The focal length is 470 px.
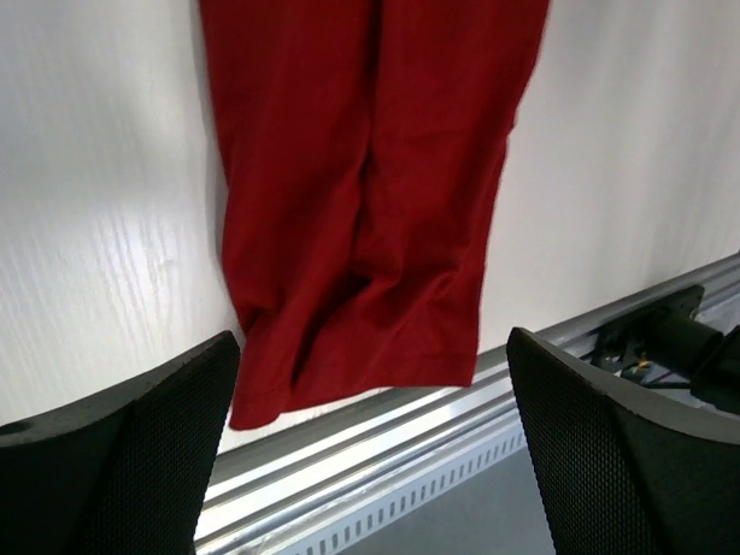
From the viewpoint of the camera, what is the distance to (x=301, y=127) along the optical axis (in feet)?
0.739

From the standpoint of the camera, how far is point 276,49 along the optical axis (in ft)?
0.662

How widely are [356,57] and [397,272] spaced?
0.392 ft

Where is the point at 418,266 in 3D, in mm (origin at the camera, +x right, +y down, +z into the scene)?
(29, -7, 290)

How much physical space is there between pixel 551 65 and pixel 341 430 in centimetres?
28.4

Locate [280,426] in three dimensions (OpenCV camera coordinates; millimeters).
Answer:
(-59, 97, 305)

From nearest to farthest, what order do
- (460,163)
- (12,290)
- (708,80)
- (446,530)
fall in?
(12,290), (460,163), (708,80), (446,530)

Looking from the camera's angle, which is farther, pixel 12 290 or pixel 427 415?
pixel 427 415

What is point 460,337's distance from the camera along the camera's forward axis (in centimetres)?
33.1

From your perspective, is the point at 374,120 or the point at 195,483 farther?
the point at 374,120

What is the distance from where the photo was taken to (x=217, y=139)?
0.211 meters

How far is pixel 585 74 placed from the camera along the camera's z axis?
320mm

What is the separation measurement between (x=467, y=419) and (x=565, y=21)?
314 millimetres

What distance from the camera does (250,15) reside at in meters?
0.192

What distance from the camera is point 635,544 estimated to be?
0.075 meters

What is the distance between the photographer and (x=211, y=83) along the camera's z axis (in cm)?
19.9

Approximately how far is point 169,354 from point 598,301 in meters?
0.398

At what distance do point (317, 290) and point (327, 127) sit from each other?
87 millimetres

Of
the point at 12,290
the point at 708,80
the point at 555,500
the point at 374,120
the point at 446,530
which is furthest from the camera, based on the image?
the point at 446,530

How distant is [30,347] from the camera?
20.5cm

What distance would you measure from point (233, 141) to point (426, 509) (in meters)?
0.371

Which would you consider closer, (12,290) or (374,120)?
(12,290)

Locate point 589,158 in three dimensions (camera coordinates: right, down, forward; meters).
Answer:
(0.171, -0.093, 0.362)
